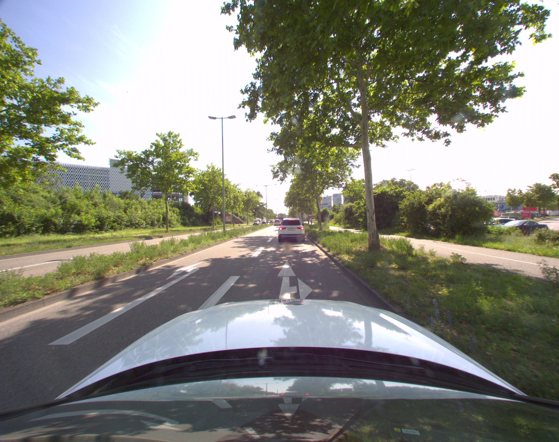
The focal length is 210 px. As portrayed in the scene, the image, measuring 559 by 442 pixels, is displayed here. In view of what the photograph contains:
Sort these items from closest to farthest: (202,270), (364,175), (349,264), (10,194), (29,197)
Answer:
1. (349,264)
2. (202,270)
3. (364,175)
4. (10,194)
5. (29,197)

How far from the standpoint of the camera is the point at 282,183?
24662 mm

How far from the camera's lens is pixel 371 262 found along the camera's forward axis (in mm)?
5993

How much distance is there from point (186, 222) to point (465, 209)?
51135 millimetres

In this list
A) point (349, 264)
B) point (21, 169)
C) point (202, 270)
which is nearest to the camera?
point (349, 264)

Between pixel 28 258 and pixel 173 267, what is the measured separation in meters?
8.37

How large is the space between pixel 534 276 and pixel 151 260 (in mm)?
10685

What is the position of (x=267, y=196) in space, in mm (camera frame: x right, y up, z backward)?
(-4091, 5633, -52147)

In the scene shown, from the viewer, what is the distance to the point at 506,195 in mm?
34109

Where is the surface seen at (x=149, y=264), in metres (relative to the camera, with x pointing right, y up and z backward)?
(-4.32, -1.41, -6.77)

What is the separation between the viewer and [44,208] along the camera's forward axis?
24.9m

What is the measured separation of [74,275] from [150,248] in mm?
3177

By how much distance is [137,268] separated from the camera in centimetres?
622

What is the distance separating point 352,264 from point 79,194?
41234 millimetres

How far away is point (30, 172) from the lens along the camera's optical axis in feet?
39.3

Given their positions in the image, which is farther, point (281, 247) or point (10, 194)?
point (10, 194)

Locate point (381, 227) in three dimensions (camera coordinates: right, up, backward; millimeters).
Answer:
(11052, -900, -23661)

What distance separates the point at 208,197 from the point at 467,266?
3496cm

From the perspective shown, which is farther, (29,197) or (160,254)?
(29,197)

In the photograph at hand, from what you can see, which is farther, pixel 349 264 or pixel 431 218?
pixel 431 218

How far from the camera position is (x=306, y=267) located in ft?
21.6

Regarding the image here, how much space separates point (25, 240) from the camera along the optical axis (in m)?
17.5

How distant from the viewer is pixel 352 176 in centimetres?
2444
